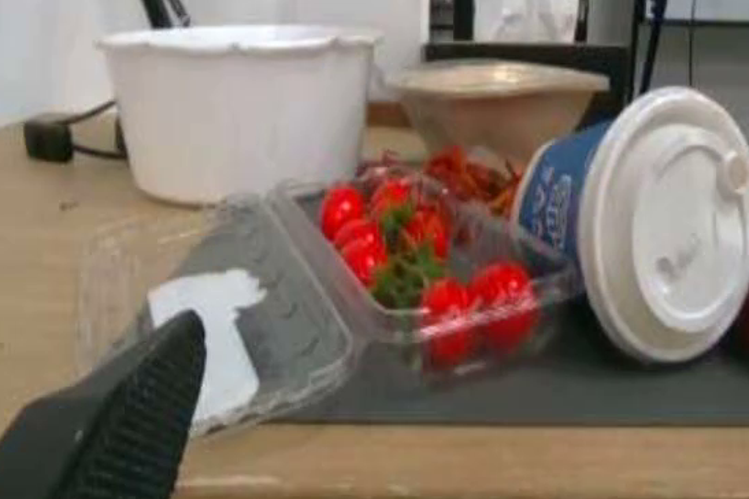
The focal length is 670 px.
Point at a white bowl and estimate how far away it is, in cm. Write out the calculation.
Location: (236, 108)
Opposite edges: (121, 119), (366, 108)
Apparent span = √((366 - 121)² + (119 - 108)²) = 245 px
True span ≈ 18.1 cm
Distance = focal length · true span / apparent span = 670 · 18.1 / 245 = 49.5 cm
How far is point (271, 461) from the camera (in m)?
0.230
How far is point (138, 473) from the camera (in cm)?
9.5
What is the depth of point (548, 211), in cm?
32.2
